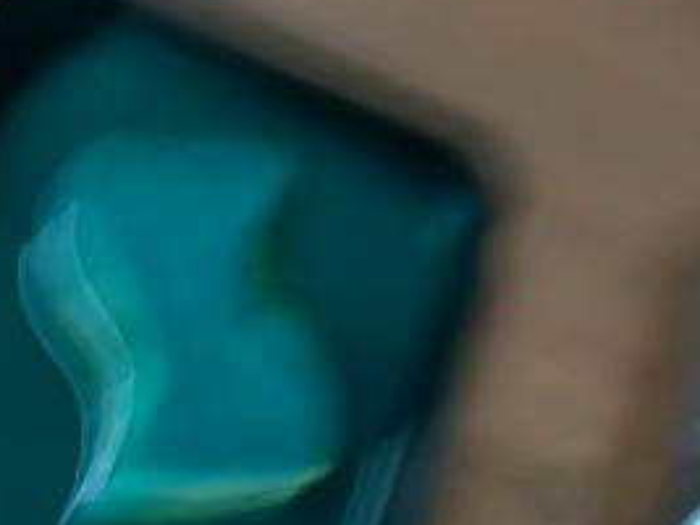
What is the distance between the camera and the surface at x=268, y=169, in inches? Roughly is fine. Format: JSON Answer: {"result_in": 12}
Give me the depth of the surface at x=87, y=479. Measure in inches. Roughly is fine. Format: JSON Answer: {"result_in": 10}
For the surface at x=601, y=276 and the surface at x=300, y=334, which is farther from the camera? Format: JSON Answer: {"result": "surface at x=601, y=276"}
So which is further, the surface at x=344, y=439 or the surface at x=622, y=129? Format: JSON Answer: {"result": "surface at x=622, y=129"}
